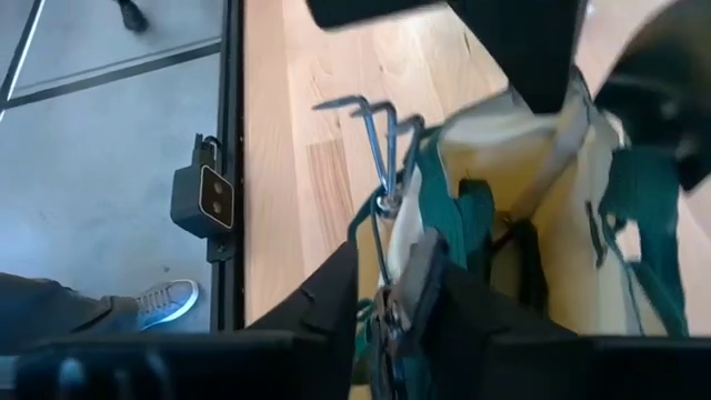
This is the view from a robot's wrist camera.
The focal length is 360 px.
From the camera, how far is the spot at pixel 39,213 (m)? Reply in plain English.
From the lens, the spot at pixel 39,213 is about 1.457m away.
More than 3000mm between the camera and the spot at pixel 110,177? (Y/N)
N
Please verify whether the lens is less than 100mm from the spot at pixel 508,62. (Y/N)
N
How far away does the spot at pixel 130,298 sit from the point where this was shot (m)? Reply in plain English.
The camera sees the spot at pixel 130,298 at a depth of 1.165m.
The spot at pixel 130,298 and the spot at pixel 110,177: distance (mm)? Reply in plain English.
As the crow flies, the spot at pixel 130,298 to the spot at pixel 110,177 is 582mm.
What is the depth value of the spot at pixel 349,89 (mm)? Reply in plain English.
The spot at pixel 349,89 is at a depth of 352mm.
